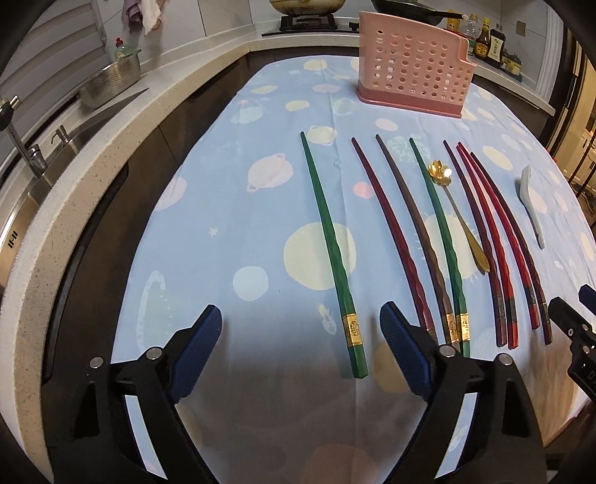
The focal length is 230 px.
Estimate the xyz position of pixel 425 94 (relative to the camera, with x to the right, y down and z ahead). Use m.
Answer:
(0.191, -0.221, 0.253)

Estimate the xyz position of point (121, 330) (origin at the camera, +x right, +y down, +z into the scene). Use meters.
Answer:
(-0.144, 0.073, 0.134)

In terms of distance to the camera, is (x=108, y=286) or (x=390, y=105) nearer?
(x=108, y=286)

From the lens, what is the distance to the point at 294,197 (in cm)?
19.0

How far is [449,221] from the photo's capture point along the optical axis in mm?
167

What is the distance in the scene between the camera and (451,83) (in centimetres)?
22.5

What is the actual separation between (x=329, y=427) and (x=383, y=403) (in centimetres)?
3.4

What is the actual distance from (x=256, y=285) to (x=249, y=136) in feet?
0.603

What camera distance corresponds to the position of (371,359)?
0.119 meters

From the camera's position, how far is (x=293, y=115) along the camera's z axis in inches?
10.48

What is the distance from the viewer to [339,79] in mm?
346

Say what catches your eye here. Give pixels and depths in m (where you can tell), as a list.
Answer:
- steel colander [111,77]
- gold flower-headed spoon [471,240]: 0.154 m
- stone kitchen counter [123,123]: 0.219 m
- blue planet-print tablecloth [260,208]: 0.186 m
- lone green chopstick [328,238]: 0.165 m

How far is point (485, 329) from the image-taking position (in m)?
0.115

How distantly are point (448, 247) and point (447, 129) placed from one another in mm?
212

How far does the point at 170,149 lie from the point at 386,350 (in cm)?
42.6

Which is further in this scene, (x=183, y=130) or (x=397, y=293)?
(x=183, y=130)

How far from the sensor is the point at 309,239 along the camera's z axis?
0.166 m

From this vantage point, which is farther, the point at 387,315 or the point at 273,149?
the point at 273,149
